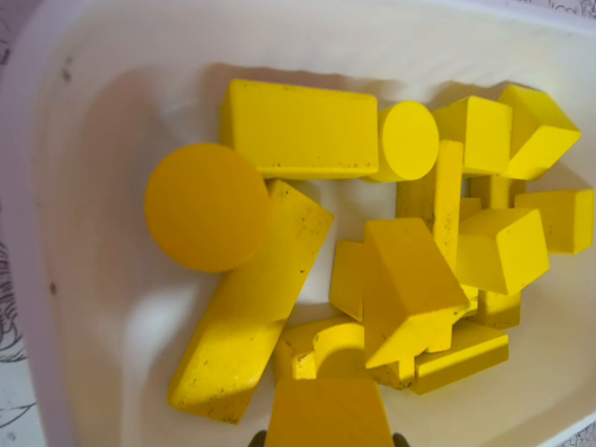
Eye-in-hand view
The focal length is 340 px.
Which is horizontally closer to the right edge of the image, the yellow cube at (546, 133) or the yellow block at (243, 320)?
The yellow cube
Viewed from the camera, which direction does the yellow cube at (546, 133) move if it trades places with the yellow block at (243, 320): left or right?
Left
